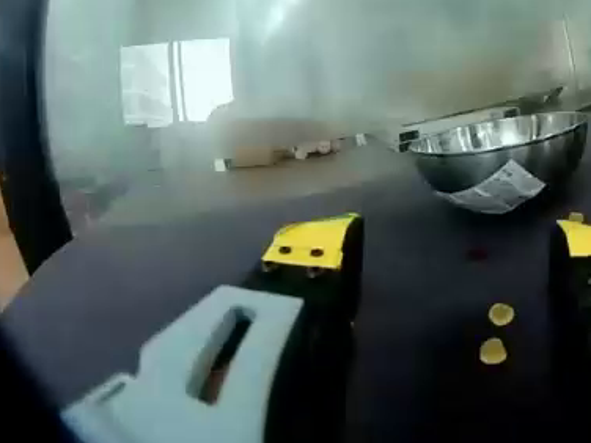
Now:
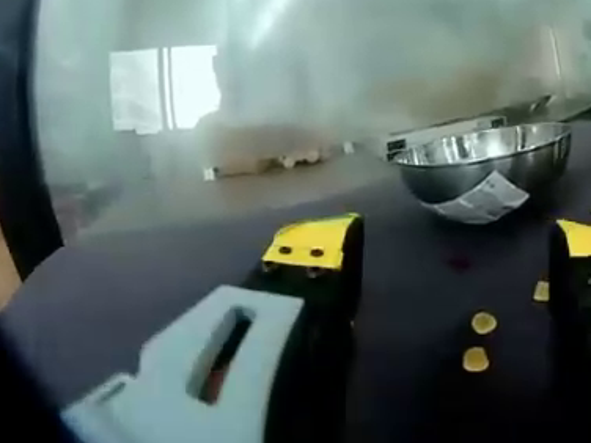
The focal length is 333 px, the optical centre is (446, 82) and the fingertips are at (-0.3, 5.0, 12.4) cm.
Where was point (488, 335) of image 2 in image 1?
[506, 327]
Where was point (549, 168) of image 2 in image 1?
[565, 157]
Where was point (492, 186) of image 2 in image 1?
[509, 174]
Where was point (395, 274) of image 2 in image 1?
[404, 268]
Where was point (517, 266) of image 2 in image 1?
[534, 256]
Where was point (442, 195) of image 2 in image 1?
[457, 184]
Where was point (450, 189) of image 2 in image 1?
[465, 178]
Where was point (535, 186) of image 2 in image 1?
[551, 175]
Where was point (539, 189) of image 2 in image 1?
[556, 178]
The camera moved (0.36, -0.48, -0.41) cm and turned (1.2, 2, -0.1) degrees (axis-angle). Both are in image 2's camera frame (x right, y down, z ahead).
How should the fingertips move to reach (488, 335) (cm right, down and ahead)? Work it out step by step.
In image 1: (506, 327)
Lens distortion: too large to triangulate
Depth by eye ~ 16.3 cm
Right of the camera ~ 2.7 cm
Down from the camera ~ 15.9 cm
From the fingertips = (right, down, depth) - fingertips = (2.7, 15.9, 16.3) - (-0.3, 5.0, 12.4) = (3.0, 10.9, 3.9) cm
Between the fingers? no
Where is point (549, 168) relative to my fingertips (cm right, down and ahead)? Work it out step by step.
In image 1: (565, 157)
Lens distortion: small
Corrected for the turn = (565, 157) rotated by (-1.2, -2, 0.1) degrees = (552, 164)
Parallax in y = 164 - 168 = -4 px, too small to triangulate
Depth by eye ~ 30.4 cm
Right of the camera ~ 10.0 cm
Down from the camera ~ 8.4 cm
From the fingertips = (right, down, depth) - fingertips = (10.0, 8.4, 30.4) - (-0.3, 5.0, 12.4) = (10.3, 3.4, 18.0) cm
Between the fingers? no
